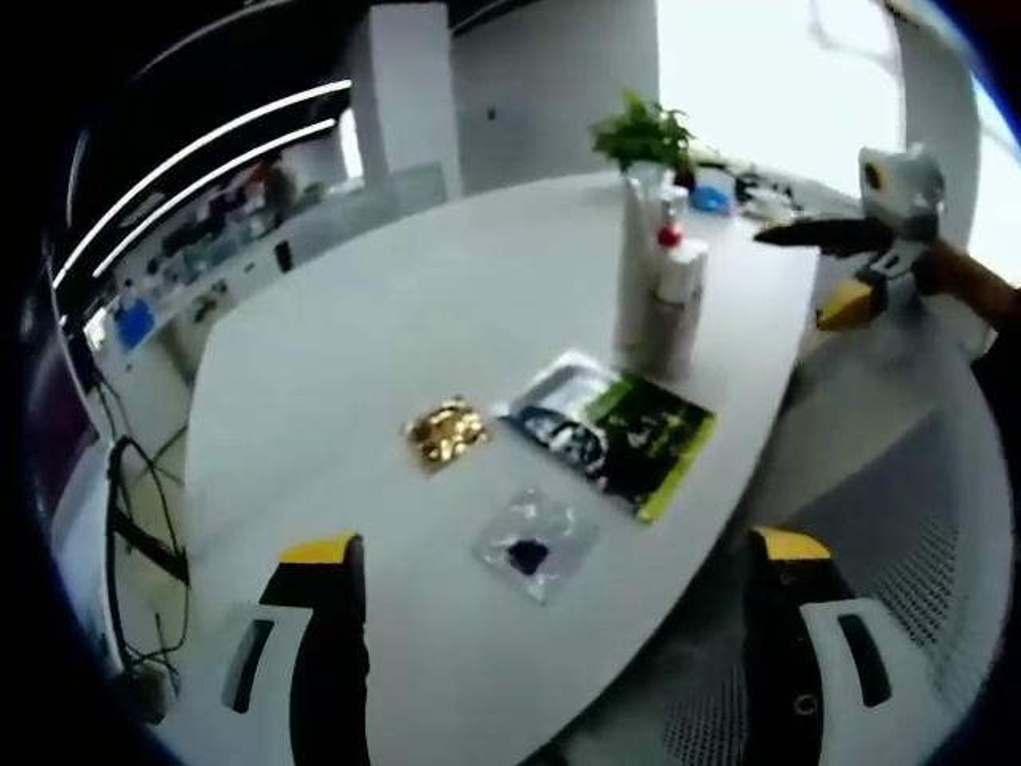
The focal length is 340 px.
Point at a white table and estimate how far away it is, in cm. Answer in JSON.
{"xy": [367, 318], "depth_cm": 45.3}
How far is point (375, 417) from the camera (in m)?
0.300
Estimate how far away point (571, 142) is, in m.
2.146
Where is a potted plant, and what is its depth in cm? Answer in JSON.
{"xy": [642, 136], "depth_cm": 79.2}
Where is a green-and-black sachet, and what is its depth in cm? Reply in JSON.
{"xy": [614, 434], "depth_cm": 26.1}
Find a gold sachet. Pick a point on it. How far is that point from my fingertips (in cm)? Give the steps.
Where the fingertips would meet: at (535, 523), depth ≈ 12.4 cm
Gold sachet: at (444, 431), depth ≈ 28.2 cm
Ahead = object depth − fingertip depth = 28.2 − 12.4 = 15.8 cm
Right of the fingertips ≈ -8.2 cm
Down from the fingertips ≈ -1.7 cm
Straight-line distance = √(ahead² + right² + down²) = √(15.8² + (-8.2)² + (-1.7)²) = 17.9 cm
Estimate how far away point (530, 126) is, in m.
2.205
